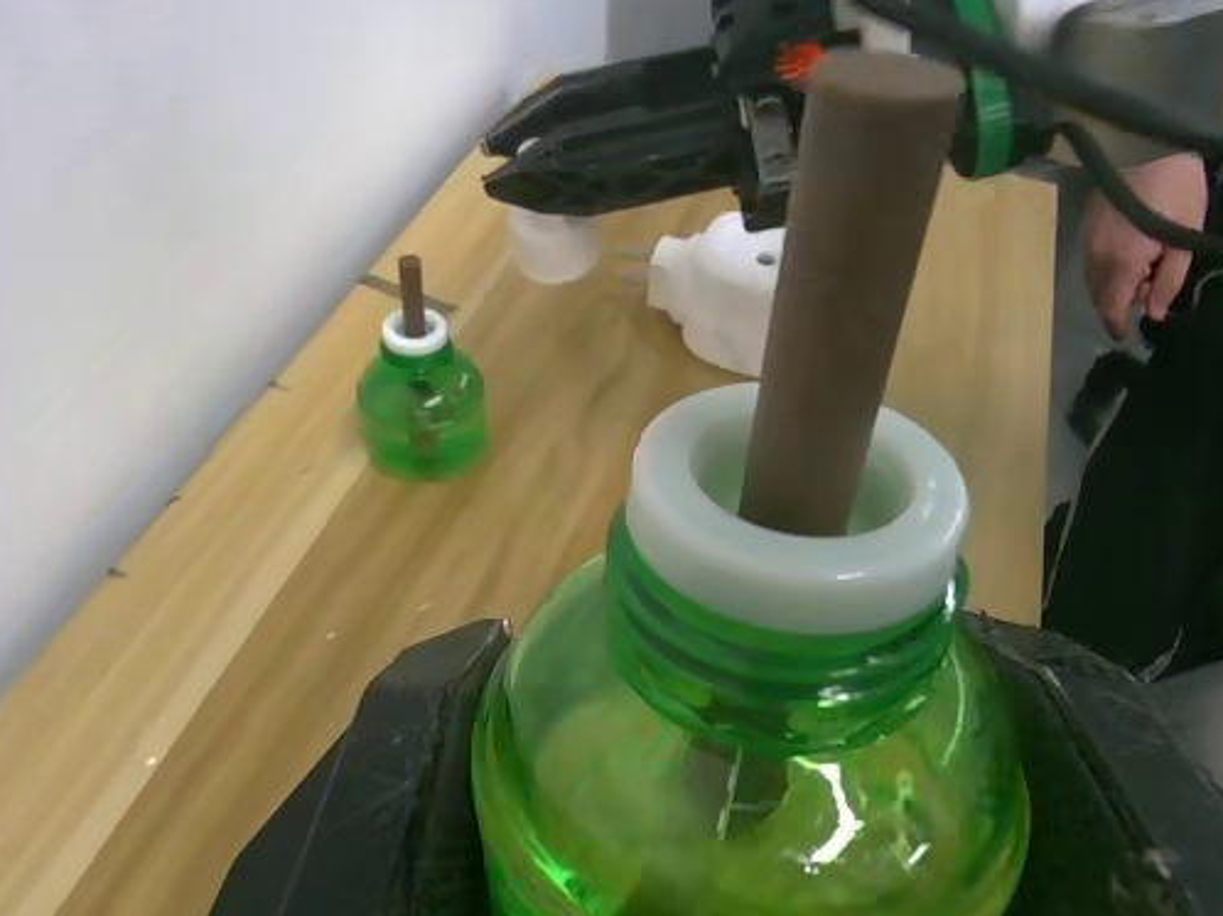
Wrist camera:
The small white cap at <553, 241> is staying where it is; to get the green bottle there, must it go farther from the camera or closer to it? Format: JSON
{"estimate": "farther"}

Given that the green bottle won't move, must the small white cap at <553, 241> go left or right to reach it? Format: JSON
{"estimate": "right"}

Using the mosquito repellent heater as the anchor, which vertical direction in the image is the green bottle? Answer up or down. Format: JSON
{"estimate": "down"}

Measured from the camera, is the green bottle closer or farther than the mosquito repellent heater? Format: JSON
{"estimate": "closer"}

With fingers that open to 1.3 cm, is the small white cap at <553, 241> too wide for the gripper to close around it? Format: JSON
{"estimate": true}

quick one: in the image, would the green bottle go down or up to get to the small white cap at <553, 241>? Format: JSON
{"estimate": "up"}

